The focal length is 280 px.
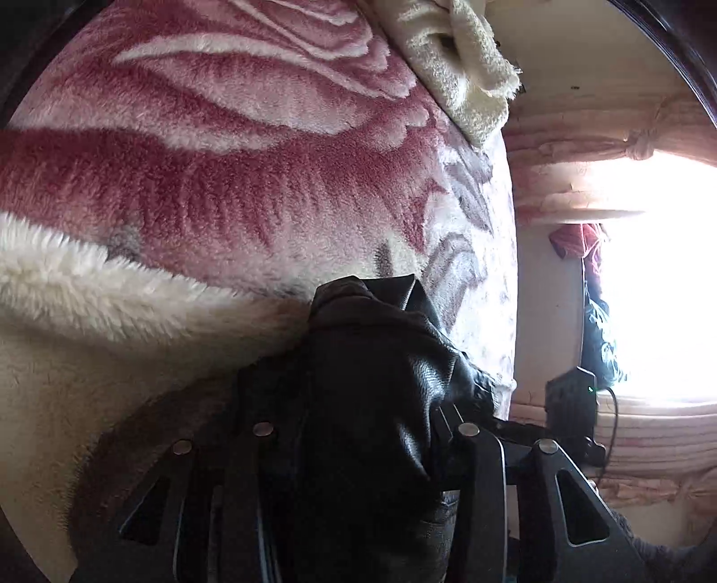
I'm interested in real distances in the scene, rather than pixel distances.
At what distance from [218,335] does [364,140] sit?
17.2cm

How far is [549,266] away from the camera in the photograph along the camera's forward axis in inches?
45.79

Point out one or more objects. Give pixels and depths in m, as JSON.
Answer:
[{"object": "black leather garment", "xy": [372, 381], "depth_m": 0.088}, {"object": "plush rose-patterned blanket", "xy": [251, 189], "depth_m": 0.117}]

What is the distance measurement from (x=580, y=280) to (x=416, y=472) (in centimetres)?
145.9

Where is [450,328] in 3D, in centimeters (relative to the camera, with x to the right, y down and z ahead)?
(9.7, 2.6, 28.7)

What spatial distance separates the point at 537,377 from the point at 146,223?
1.52 meters

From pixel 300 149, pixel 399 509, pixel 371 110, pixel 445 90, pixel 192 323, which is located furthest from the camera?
pixel 445 90

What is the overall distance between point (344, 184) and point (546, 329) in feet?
4.58

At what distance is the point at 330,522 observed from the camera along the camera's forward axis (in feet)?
0.20

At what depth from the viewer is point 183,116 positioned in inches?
3.31

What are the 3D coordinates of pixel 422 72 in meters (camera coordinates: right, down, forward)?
(0.080, -0.300, 0.258)

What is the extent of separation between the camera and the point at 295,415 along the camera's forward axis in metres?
0.08

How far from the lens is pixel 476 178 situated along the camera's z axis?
391mm

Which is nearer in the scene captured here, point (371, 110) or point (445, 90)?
point (371, 110)

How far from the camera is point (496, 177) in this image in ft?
1.65

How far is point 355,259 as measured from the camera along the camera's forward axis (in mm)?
173

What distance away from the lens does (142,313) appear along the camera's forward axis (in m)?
0.07

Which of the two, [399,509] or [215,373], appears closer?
[399,509]
